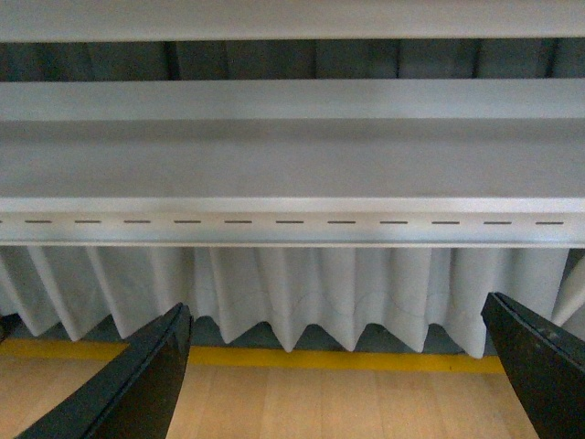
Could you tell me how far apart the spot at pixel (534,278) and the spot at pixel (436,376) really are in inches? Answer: 10.9 inches
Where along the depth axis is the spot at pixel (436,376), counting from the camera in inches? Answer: 29.4 inches
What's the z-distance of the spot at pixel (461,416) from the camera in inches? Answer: 27.2 inches
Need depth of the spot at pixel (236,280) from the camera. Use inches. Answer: 31.1 inches
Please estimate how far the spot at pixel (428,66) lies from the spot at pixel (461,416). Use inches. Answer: 25.3 inches
